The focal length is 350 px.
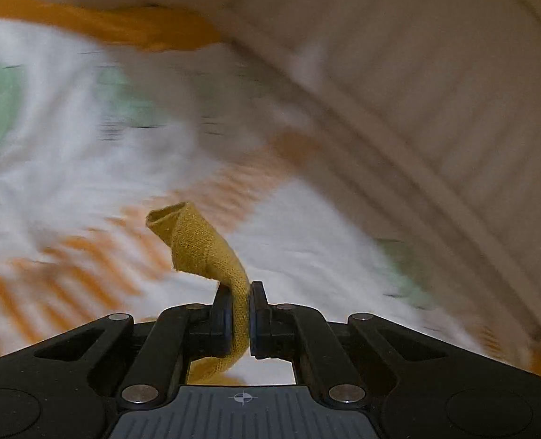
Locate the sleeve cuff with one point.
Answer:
(199, 247)

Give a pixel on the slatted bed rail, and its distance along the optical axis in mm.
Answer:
(457,108), 1004 mm

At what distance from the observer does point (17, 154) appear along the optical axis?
11.50 inches

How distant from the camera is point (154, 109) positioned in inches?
21.15

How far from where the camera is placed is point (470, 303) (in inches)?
38.86

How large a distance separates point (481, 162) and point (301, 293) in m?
0.912

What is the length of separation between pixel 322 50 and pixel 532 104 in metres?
0.769

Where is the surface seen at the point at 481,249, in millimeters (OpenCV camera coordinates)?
(756, 111, 1093)

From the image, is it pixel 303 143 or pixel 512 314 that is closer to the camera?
pixel 303 143

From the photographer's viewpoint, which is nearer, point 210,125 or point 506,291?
point 210,125

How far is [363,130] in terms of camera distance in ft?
3.518

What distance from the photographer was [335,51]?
1040mm

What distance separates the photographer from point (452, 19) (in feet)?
2.979

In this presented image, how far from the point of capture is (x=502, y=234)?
1080 mm

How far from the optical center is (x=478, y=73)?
0.946 meters

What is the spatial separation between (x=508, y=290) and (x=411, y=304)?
27.64 inches

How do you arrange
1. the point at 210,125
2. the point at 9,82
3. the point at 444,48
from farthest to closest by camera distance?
1. the point at 444,48
2. the point at 210,125
3. the point at 9,82

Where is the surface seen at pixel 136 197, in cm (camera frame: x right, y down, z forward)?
(-16.5, -2.7, 41.2)

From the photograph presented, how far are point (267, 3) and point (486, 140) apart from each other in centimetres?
87.1
